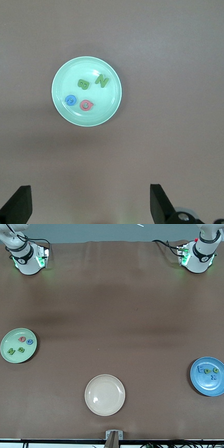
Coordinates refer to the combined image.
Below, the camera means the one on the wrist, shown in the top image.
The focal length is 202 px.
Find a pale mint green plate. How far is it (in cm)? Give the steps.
Location: (61, 110)
Edge pixels: (51, 91), (121, 91)
Size in the image = 121 - 51 = 70 px
Physical size ≈ 19.9 cm
Depth = focal length * physical size / size in the image = 202 * 19.9 / 70 = 57.4 cm
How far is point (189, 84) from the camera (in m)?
0.576
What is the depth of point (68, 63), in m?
0.554
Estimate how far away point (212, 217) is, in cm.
66.5
